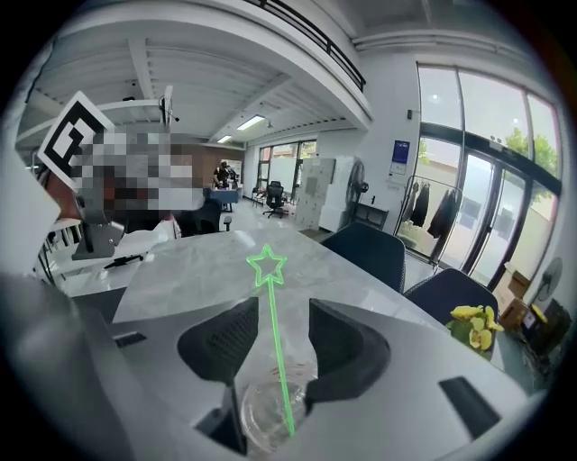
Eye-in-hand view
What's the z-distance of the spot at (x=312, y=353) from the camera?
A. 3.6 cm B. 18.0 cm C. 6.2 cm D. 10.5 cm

B. 18.0 cm

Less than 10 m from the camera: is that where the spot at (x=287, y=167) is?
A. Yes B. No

A. Yes

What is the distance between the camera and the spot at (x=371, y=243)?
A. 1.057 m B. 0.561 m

B. 0.561 m

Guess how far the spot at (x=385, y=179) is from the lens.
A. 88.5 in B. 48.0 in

A. 88.5 in

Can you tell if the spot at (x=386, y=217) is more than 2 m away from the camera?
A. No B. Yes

B. Yes

